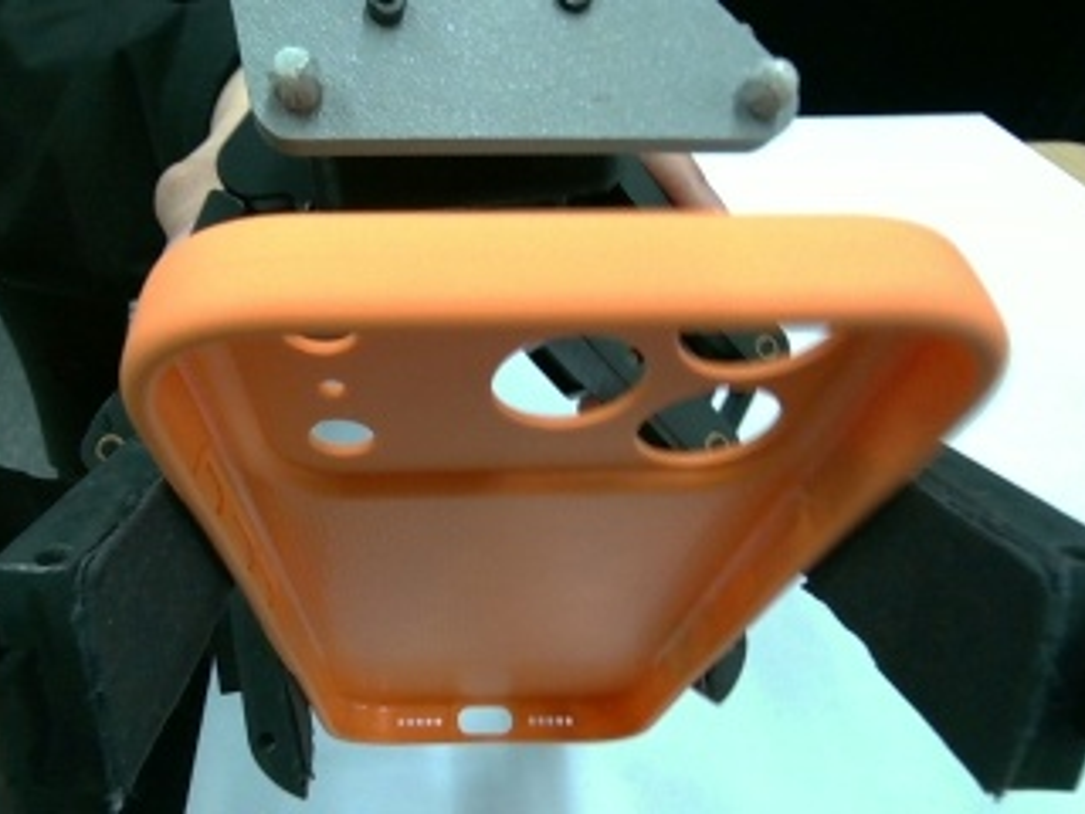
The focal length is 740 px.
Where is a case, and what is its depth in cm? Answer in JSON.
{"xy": [550, 544], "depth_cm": 9.2}
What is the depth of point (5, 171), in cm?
26.0
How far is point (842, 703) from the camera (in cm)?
22.1
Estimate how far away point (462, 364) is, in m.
0.065
